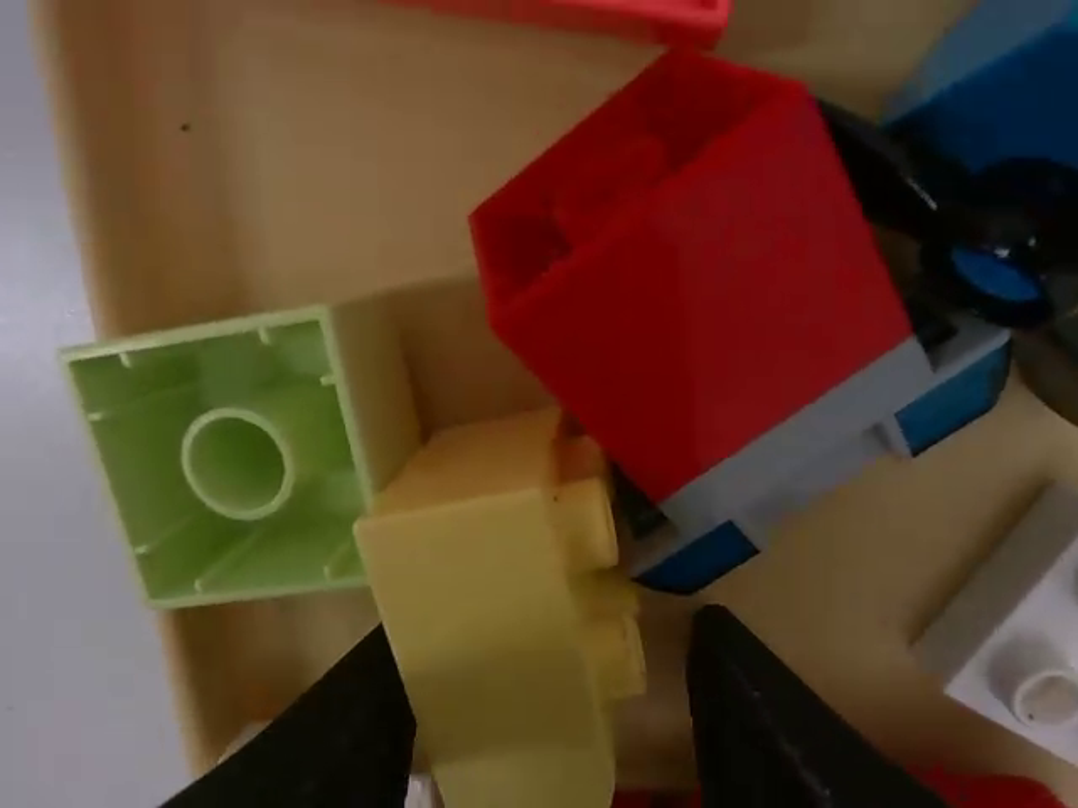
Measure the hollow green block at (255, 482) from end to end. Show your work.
Physical size ≈ 3.2 cm
Endpoints: (228, 321), (274, 595)
Size in pixels = sqrt((274 - 228)^2 + (595 - 321)^2) = 278 px
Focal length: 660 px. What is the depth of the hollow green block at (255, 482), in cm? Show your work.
Distance = focal length * physical size / size in pixels = 660 * 3.2 / 278 = 7.6 cm
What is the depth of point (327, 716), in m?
0.064
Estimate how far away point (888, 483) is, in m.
0.093
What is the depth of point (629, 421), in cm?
6.4
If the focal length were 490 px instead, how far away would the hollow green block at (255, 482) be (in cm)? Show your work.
Distance = focal length * physical size / size in pixels = 490 * 3.2 / 278 = 5.6 cm
